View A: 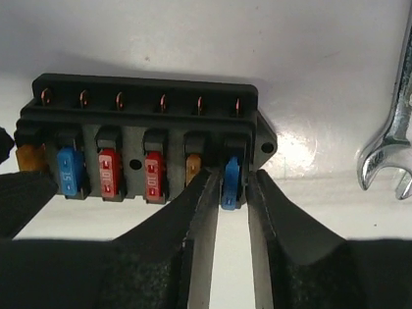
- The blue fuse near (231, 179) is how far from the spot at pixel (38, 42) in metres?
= 0.099
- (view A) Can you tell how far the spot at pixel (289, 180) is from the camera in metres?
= 0.188
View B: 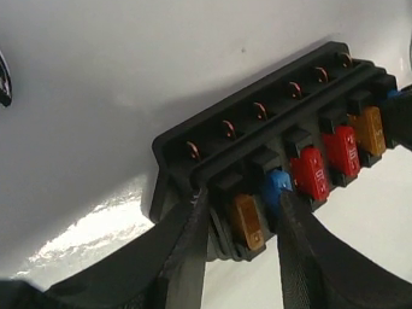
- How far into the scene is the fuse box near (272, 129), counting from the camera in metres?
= 0.161
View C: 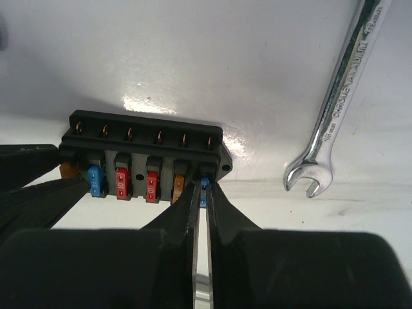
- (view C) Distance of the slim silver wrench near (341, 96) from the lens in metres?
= 0.148
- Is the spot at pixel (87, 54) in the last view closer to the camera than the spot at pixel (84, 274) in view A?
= no
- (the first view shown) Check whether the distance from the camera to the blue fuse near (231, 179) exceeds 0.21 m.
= no
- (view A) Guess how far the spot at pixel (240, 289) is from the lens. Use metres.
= 0.231
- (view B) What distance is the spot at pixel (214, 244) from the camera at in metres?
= 0.165
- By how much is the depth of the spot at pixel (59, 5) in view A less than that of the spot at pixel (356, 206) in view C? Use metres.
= 0.045
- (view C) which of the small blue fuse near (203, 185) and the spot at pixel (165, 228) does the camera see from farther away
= small blue fuse near (203, 185)
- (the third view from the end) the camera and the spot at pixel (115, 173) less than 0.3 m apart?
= yes
